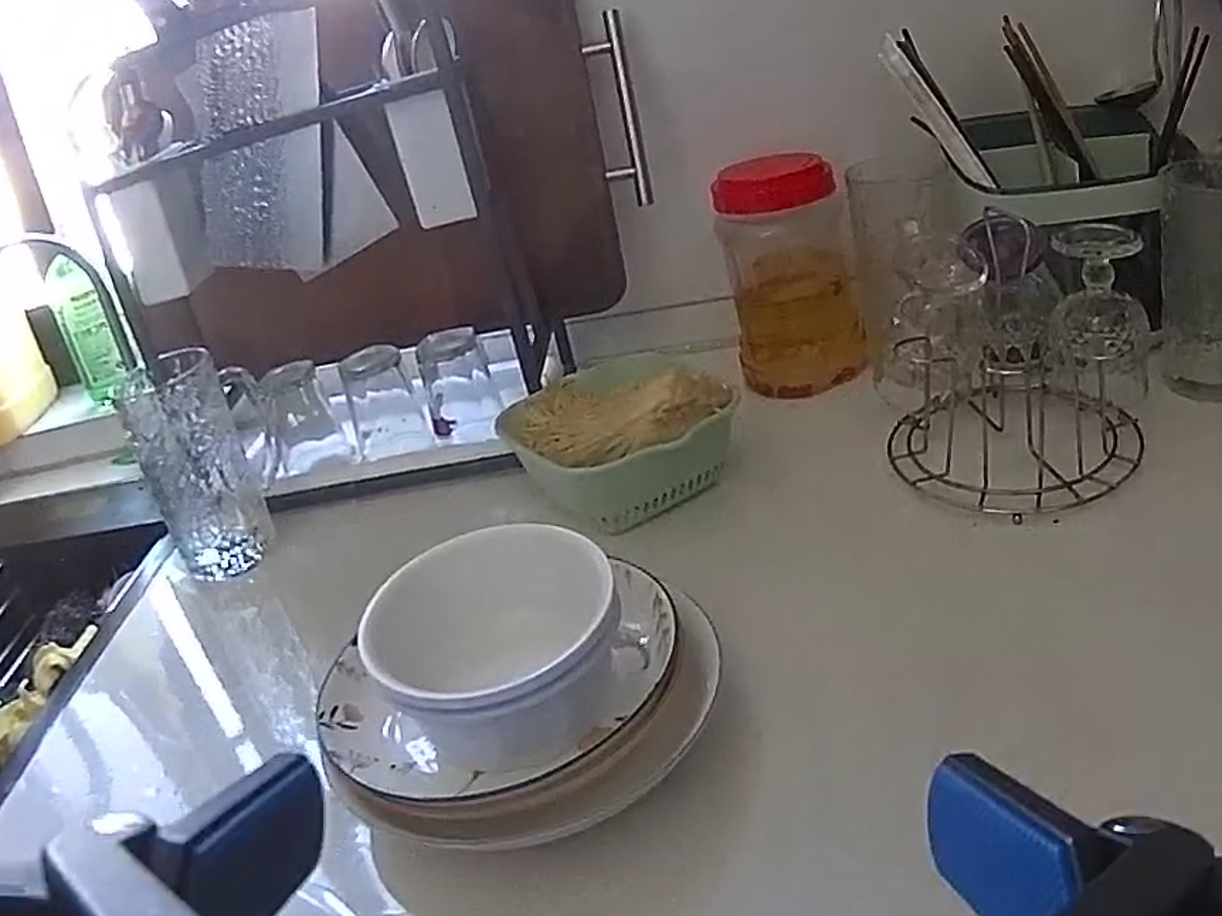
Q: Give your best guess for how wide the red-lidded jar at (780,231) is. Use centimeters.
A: 8.9 cm.
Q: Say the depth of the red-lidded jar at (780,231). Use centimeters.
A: 73.2 cm.
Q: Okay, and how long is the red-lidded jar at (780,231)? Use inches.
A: 7.1 in.
